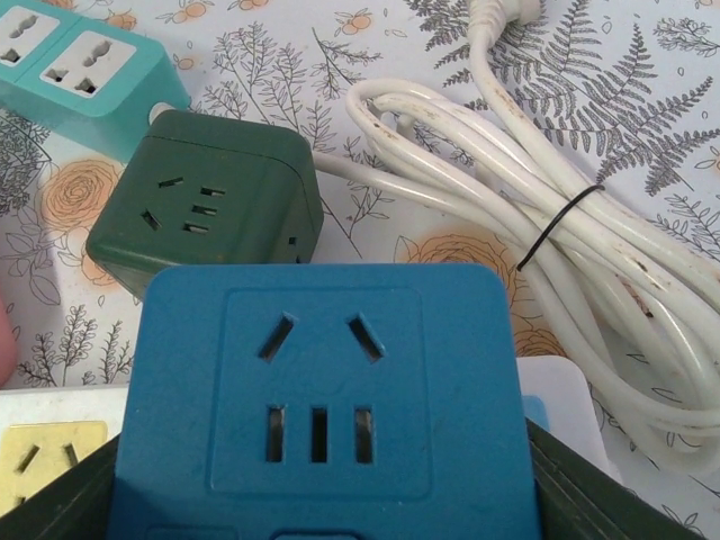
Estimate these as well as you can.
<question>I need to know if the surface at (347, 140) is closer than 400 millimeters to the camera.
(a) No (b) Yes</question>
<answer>(b)</answer>
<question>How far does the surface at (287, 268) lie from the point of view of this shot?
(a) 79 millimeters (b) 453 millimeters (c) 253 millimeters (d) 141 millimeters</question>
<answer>(a)</answer>
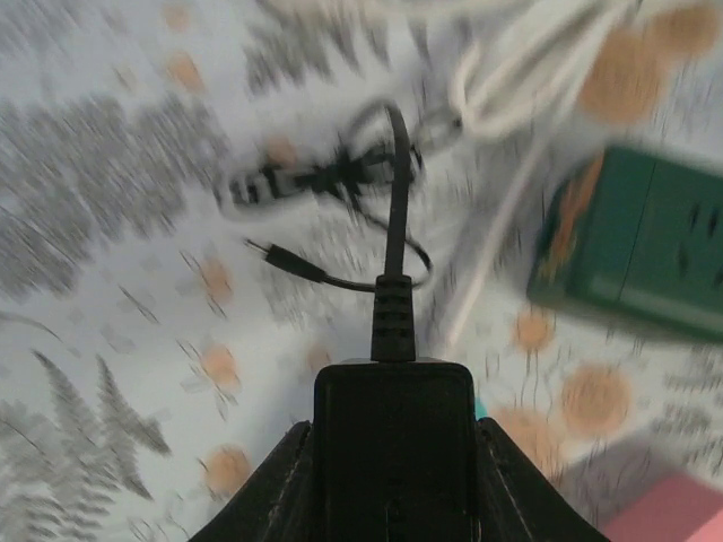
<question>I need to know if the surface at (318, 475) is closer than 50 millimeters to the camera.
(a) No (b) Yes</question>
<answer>(a)</answer>
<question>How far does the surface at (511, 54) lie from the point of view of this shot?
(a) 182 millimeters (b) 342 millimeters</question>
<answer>(a)</answer>
